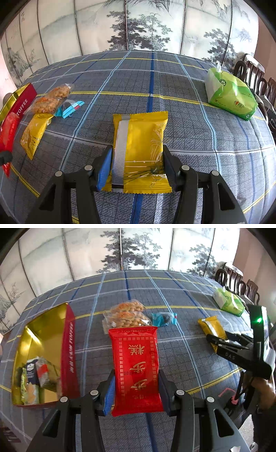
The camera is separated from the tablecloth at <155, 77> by 239 mm.
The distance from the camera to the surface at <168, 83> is 223 mm.
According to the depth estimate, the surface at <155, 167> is 94 mm from the camera.
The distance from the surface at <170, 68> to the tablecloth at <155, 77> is 83 mm.
